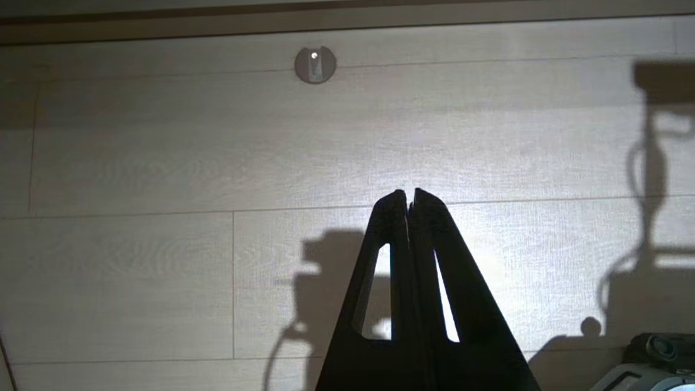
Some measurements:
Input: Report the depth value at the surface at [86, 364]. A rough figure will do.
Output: roughly 61 cm
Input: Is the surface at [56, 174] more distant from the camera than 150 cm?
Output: no
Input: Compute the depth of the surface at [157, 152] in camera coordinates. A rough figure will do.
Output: roughly 65 cm
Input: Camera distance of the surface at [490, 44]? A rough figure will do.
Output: roughly 64 cm
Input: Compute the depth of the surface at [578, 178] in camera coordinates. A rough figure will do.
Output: roughly 60 cm
